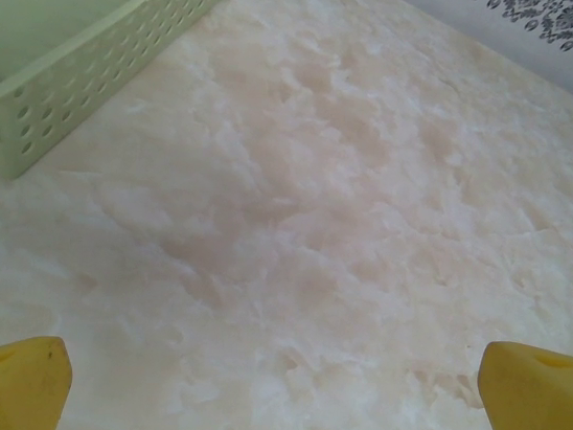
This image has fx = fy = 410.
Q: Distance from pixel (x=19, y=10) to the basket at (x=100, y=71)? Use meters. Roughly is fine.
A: ~0.10 meters
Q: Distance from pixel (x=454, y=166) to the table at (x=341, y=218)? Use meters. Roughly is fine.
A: ~0.15 meters
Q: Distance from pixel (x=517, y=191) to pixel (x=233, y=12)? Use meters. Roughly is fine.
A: ~0.32 meters
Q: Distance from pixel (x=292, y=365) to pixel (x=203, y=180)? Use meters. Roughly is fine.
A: ~0.13 meters
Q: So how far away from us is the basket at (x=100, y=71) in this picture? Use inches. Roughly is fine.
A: ~9 inches
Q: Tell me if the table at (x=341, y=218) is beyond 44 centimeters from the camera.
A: No
